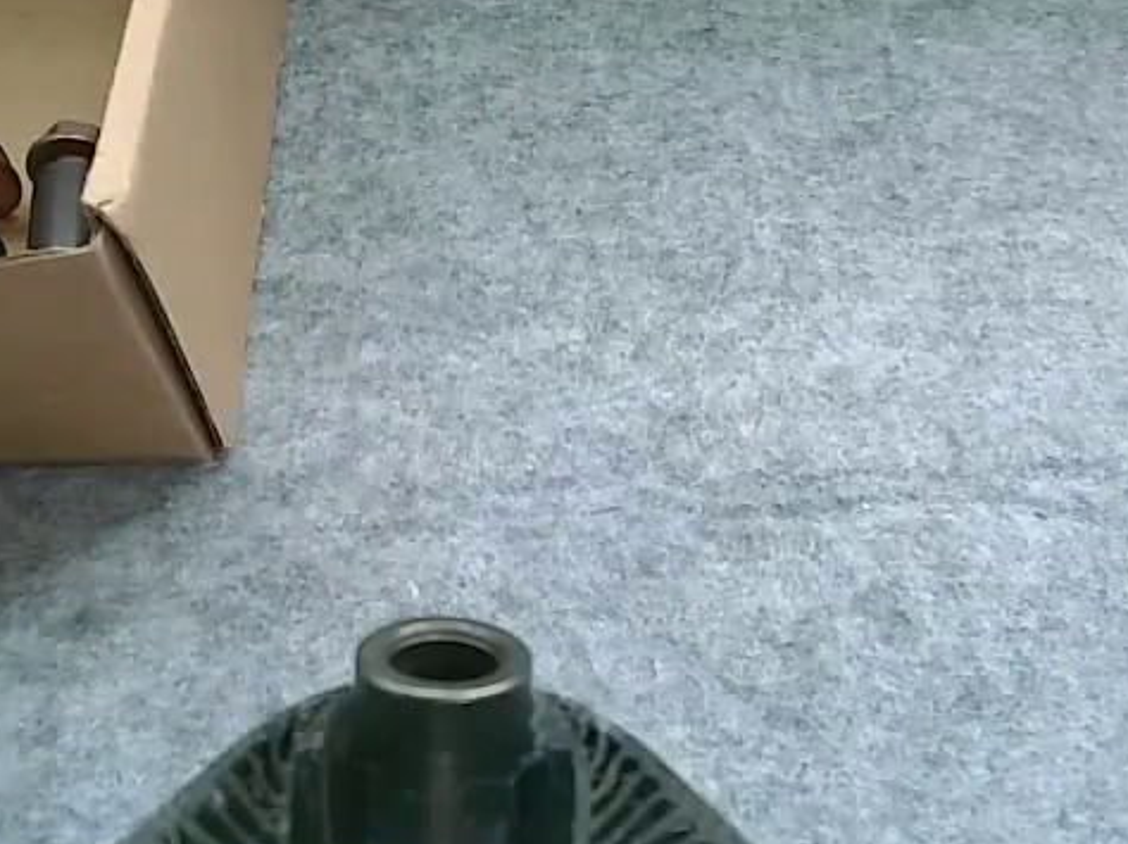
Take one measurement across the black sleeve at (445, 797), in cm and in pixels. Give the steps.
True size ≈ 1.9 cm
Opposite edges: (326, 794), (516, 799)
Size in pixels = √((516 - 326)² + (799 - 794)²) = 190 px
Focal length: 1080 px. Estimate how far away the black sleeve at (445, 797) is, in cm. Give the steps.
Depth = focal length × true size / size in pixels = 1080 × 1.9 / 190 = 10.8 cm
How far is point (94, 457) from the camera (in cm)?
19.8
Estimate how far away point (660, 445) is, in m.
0.201
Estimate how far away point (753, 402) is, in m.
0.206
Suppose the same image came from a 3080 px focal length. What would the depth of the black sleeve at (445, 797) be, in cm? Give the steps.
Depth = focal length × true size / size in pixels = 3080 × 1.9 / 190 = 30.8 cm
